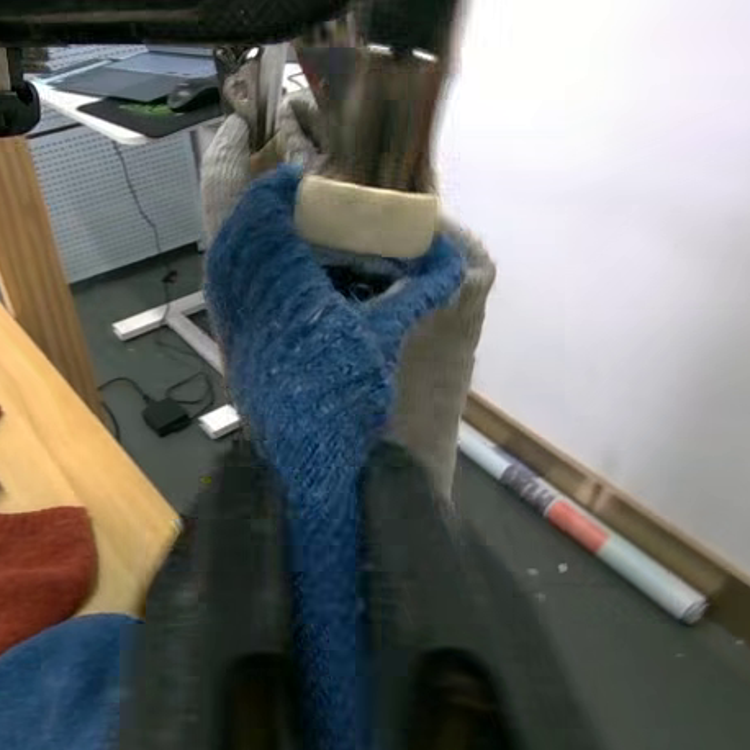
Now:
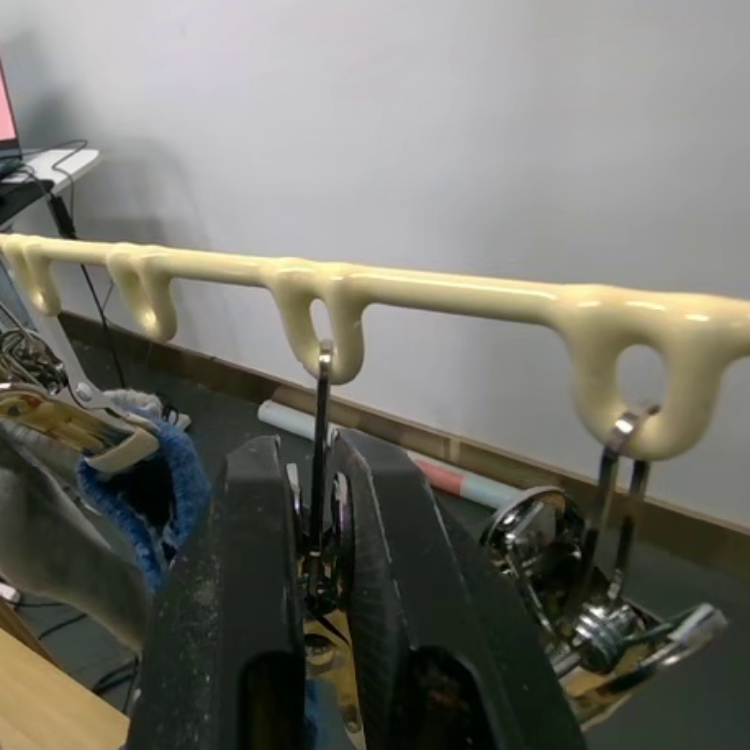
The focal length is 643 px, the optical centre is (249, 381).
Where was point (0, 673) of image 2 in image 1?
[116, 496]
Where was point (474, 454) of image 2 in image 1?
[628, 515]
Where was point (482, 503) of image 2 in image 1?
[619, 571]
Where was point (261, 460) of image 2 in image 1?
on the gripper
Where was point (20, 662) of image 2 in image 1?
[139, 493]
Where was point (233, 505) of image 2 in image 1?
on the gripper
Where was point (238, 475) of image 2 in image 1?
on the gripper
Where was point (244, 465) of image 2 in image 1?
on the gripper
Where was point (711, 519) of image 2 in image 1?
out of view
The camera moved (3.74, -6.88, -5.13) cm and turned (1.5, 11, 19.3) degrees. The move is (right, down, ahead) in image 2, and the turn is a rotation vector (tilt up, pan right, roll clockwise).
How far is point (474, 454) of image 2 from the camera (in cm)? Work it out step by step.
Match in image 1: (628, 515)
Lens distortion: small
Without the rotation = (628, 515) rotated by (-1.5, -11, -19.3) degrees = (502, 417)
Shift in y = 417 - 454 = -37 px
Pixels from centre = 417 - 381 = 36 px
Depth = (focal length × move down - pixels from centre × move ahead) / shift = (643 × (-6.88) - 36 × (-5.13)) / (-37) = (-4423.84 - (-184.68)) / (-37) = -4239.16 / (-37) = 114.6 cm
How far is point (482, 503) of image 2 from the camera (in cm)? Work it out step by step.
Match in image 1: (619, 571)
Lens distortion: small
Without the rotation = (619, 571) rotated by (-1.5, -11, -19.3) degrees = (512, 468)
Shift in y = 468 - 503 = -35 px
Pixels from centre = 468 - 381 = 87 px
Depth = (focal length × move down - pixels from centre × move ahead) / shift = (643 × (-6.88) - 87 × (-5.13)) / (-35) = (-4423.84 - (-446.31)) / (-35) = -3977.53 / (-35) = 113.6 cm
